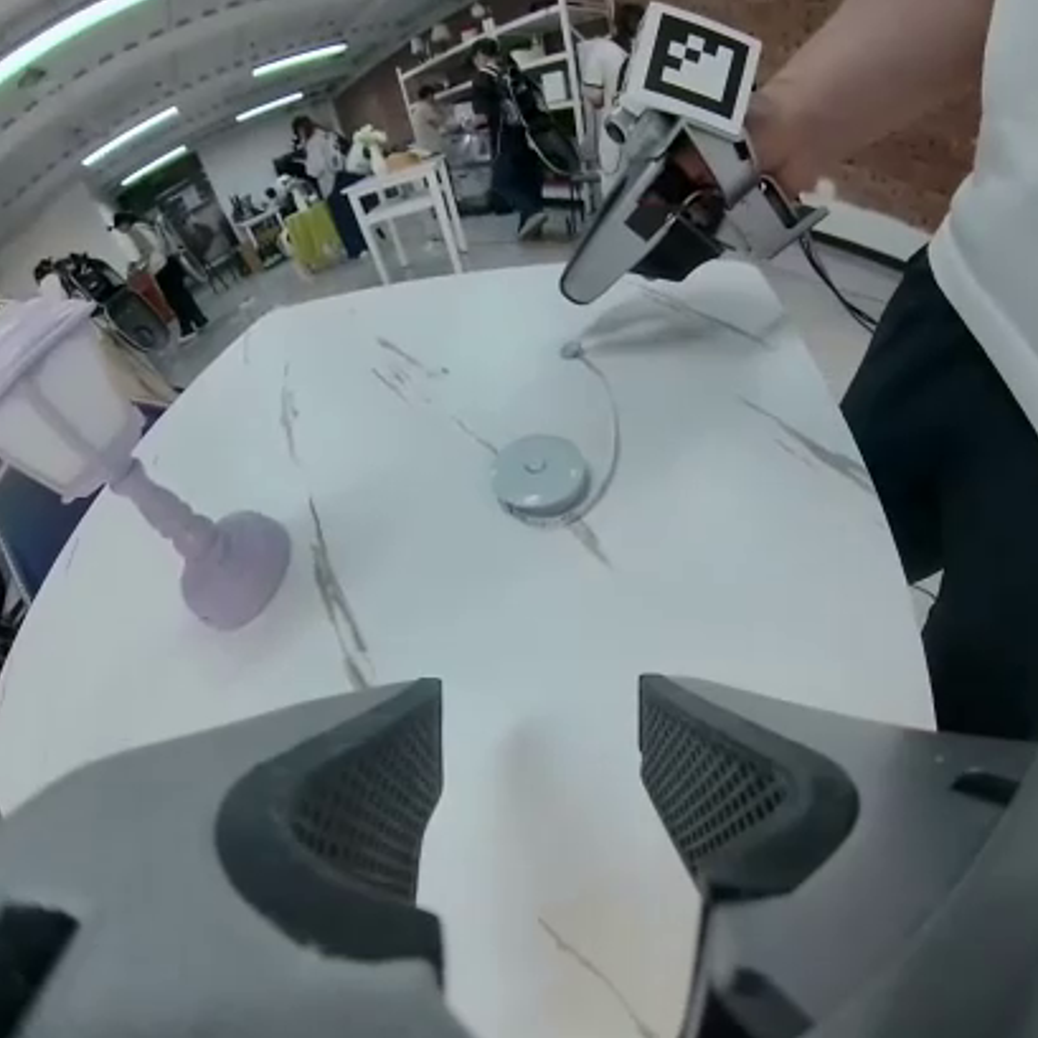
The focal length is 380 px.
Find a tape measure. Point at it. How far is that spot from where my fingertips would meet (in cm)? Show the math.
Where the fingertips would meet: pixel (561, 668), depth ≈ 11.0 cm
Tape measure: pixel (539, 475), depth ≈ 21.2 cm
Forward = object depth − fingertip depth = 21.2 − 11.0 = 10.2 cm
Right of the fingertips ≈ -0.6 cm
Down from the fingertips ≈ -6.3 cm
Straight-line distance = √(forward² + right² + down²) = √(10.2² + (-0.6)² + (-6.3)²) = 12.0 cm
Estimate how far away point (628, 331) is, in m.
0.298
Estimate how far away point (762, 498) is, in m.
0.183
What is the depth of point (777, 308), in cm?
29.4
